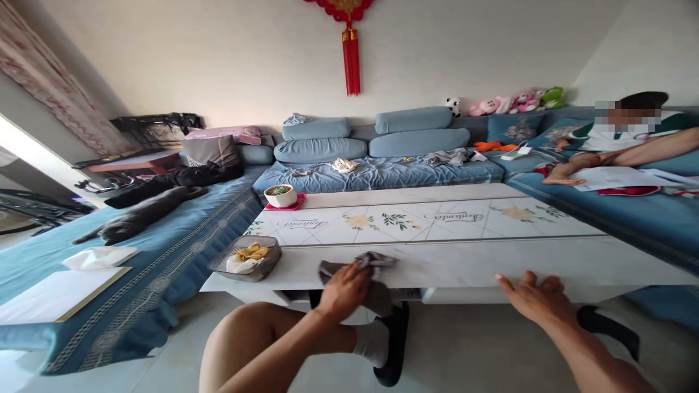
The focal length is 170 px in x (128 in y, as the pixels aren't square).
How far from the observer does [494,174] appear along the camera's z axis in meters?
1.170

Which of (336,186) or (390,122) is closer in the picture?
(336,186)

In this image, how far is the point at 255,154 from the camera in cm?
160.6

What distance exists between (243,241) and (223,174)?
1105mm

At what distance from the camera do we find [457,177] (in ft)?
3.865

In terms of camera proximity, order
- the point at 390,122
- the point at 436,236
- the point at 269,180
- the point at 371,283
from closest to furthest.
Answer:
the point at 371,283, the point at 436,236, the point at 269,180, the point at 390,122

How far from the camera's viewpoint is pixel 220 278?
47.8 cm

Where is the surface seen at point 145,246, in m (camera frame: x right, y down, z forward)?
(-0.850, 0.296, 0.737)

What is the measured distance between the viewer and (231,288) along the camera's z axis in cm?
50.9

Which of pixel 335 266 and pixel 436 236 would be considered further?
pixel 436 236

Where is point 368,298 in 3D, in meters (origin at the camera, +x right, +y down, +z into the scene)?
(0.068, 0.338, 0.419)

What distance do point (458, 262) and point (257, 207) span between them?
128.2 centimetres

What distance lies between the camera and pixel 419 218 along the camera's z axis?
2.208 ft

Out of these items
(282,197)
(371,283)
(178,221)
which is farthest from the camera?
(178,221)

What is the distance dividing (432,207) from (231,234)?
1.120m

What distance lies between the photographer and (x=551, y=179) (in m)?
0.926

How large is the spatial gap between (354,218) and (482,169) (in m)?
1.090

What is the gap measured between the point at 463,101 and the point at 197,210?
2.328m

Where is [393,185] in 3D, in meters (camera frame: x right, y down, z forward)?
(0.366, -0.092, 1.185)

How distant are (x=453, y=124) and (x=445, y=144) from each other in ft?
0.786

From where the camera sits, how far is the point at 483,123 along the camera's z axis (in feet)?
5.019

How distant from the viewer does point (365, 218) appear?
694 millimetres

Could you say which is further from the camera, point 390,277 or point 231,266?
point 231,266
